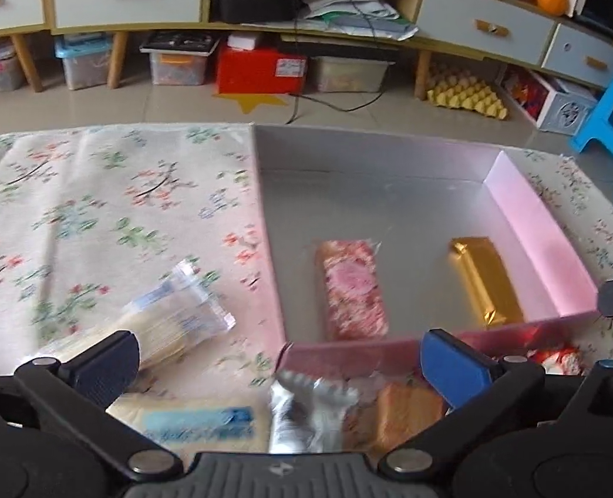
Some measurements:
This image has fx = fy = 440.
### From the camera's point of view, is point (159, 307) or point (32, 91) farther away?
Point (32, 91) is more distant.

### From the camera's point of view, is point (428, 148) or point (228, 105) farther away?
Point (228, 105) is more distant.

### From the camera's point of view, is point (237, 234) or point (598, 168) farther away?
Point (598, 168) is more distant.

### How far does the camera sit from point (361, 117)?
109 centimetres or so.

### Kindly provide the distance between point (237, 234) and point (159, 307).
It comes to 9 centimetres.

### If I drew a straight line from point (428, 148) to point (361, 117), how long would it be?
~75 centimetres

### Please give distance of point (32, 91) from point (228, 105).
Estimated: 56 centimetres.

